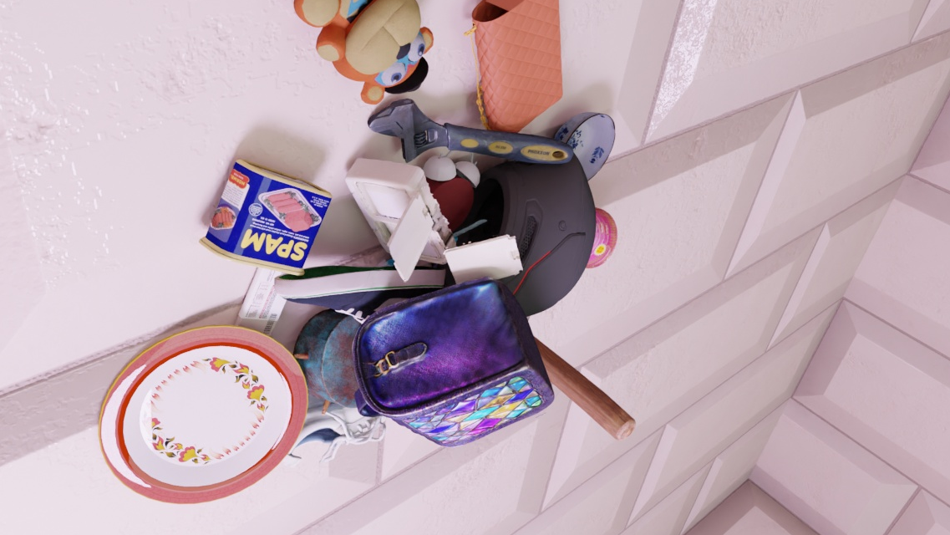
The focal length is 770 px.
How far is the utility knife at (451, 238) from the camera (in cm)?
96.5
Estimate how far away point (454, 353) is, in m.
0.83
